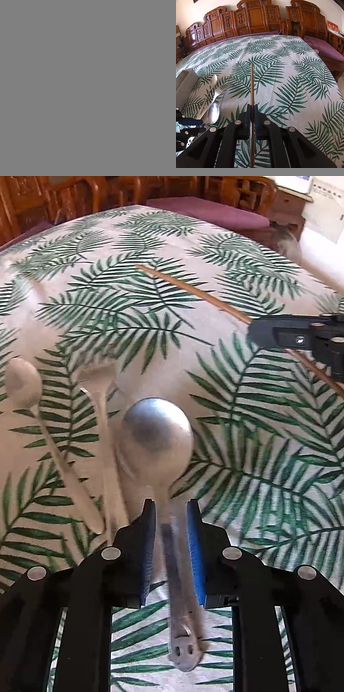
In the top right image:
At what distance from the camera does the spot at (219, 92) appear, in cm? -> 17.6
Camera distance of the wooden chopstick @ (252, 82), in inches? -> 6.3
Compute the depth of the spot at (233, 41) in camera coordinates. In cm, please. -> 50.1
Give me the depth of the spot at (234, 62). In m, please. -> 0.290
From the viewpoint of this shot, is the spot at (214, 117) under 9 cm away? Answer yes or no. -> No
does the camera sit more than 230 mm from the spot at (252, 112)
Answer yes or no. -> No
